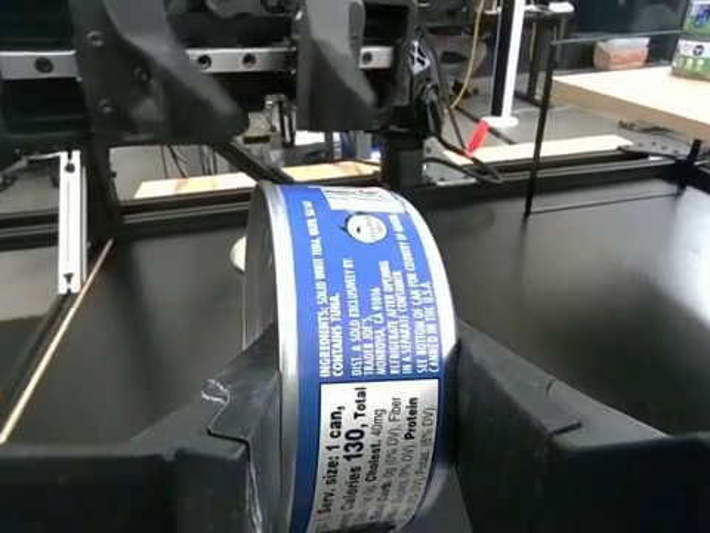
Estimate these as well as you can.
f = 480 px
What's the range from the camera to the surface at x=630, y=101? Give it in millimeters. 392mm
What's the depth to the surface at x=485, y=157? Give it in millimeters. 681mm
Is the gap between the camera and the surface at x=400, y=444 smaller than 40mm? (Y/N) N
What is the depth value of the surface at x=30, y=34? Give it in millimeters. 173mm
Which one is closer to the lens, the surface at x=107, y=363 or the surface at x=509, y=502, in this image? The surface at x=509, y=502
